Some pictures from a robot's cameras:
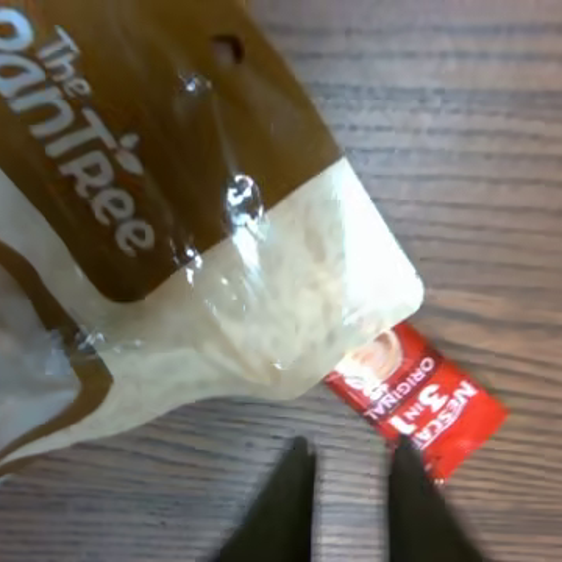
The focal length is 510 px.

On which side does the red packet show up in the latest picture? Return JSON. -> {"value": "right"}
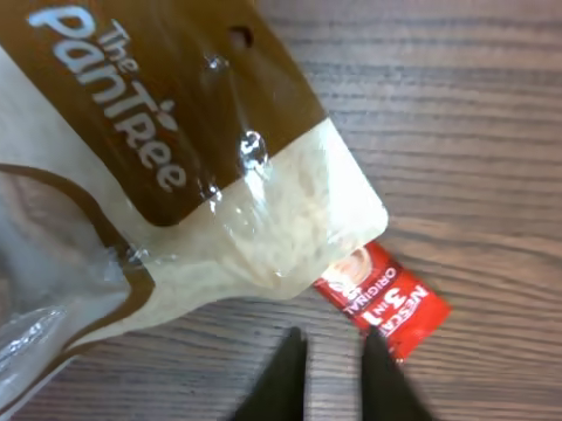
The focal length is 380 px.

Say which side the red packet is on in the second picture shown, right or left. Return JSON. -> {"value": "right"}
